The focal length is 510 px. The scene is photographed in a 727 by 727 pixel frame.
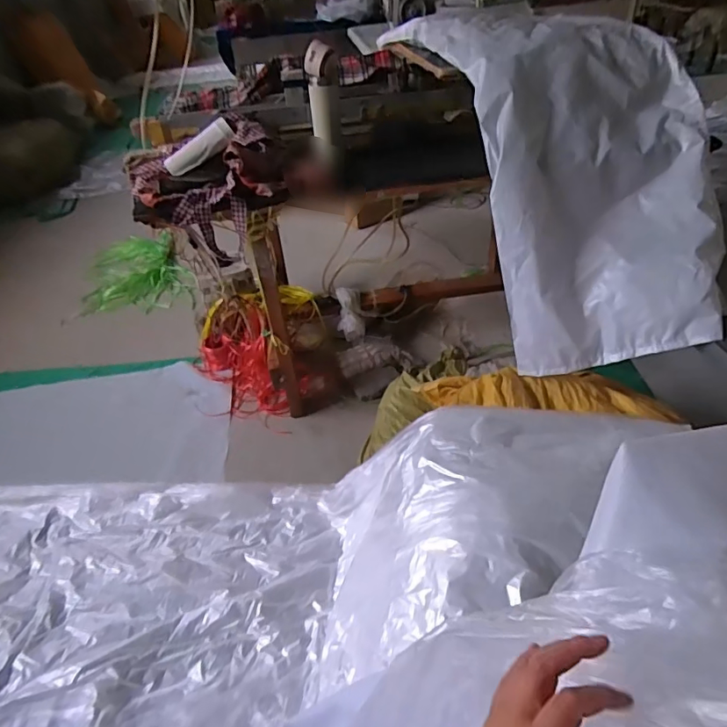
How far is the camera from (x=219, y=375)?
181.2 centimetres

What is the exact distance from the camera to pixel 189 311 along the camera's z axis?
7.669ft

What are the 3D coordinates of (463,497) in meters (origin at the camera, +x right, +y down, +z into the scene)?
(0.186, 0.250, 0.949)

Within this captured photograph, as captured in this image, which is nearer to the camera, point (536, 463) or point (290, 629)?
point (536, 463)

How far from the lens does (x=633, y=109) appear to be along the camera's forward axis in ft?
3.851

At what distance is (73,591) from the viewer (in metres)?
1.206

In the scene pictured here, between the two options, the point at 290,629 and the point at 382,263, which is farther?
the point at 382,263

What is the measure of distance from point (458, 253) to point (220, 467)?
4.782 feet

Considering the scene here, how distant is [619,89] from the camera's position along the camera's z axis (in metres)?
1.162

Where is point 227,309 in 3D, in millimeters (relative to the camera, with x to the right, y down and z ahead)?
(-443, -176, 1659)

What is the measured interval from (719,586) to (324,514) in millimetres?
1048

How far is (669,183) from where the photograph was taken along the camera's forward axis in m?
1.144

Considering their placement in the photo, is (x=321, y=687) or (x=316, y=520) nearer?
(x=321, y=687)

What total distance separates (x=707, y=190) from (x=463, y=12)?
768 mm

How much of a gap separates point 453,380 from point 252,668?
2.658 feet

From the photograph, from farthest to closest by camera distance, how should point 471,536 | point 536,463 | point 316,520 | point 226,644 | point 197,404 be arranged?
1. point 197,404
2. point 316,520
3. point 226,644
4. point 536,463
5. point 471,536

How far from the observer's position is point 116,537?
132.0 centimetres

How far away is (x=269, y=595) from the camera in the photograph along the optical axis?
3.841 feet

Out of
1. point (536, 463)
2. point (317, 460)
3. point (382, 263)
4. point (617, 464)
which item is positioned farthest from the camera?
point (382, 263)

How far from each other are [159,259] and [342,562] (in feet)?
6.480

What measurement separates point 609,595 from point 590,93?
1.122 m

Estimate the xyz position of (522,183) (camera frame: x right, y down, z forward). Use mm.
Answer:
(347, -393, 1106)

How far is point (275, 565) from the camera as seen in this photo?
123.4 centimetres
